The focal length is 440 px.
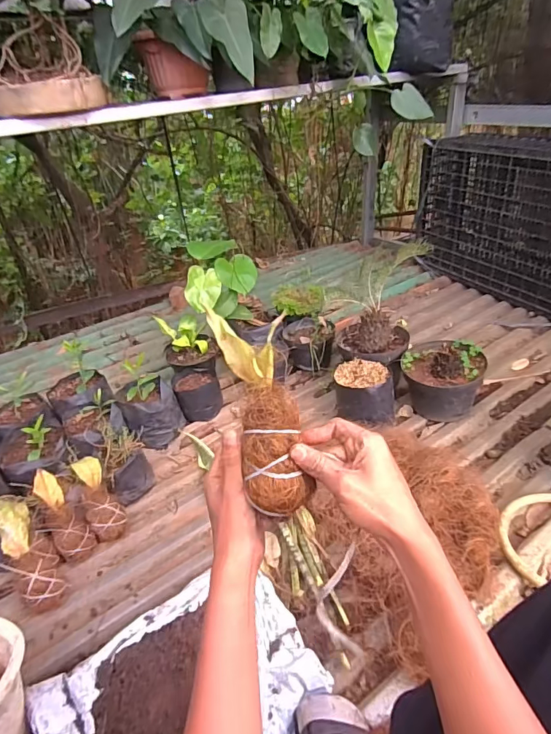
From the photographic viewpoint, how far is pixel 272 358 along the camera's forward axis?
419mm

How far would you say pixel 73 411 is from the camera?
3.928ft

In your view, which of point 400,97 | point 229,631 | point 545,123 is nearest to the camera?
point 229,631

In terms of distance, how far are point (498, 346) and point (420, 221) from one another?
766 millimetres

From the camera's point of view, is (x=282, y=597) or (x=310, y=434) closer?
(x=310, y=434)

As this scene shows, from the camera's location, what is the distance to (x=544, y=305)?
150.6 centimetres

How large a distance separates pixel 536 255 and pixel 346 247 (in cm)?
97.5

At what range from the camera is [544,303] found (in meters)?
1.502

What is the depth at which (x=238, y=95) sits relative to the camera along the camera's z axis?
4.170 feet

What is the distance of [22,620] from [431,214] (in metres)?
1.919

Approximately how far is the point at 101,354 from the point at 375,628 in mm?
1338

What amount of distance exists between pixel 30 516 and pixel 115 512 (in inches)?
6.34

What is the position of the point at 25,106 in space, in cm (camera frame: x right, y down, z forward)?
(-59.1, -61.9, 105.2)

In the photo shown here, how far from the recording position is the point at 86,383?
124.9 cm

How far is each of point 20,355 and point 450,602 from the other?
1763 mm

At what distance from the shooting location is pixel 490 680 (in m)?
0.321

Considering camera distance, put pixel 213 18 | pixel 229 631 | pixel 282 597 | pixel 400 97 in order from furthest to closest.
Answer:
pixel 400 97 → pixel 213 18 → pixel 282 597 → pixel 229 631

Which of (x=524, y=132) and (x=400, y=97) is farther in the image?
(x=524, y=132)

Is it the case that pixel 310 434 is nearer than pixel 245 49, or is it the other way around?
pixel 310 434

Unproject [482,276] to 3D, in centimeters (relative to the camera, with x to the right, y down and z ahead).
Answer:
(83.7, -36.6, 172.4)

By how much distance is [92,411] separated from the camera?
1.173m

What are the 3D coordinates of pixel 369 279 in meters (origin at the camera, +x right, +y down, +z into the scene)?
(0.263, -0.242, 1.200)

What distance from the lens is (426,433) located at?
111.5cm
